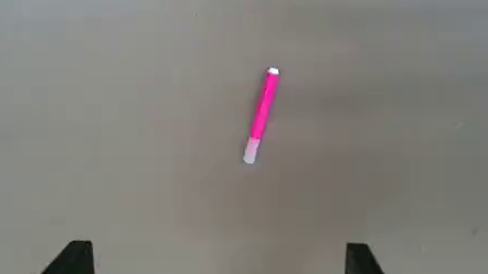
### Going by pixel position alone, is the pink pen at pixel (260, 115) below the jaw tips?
no

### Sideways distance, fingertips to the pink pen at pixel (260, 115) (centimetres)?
right: 2

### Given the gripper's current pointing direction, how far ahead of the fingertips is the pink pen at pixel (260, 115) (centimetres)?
41

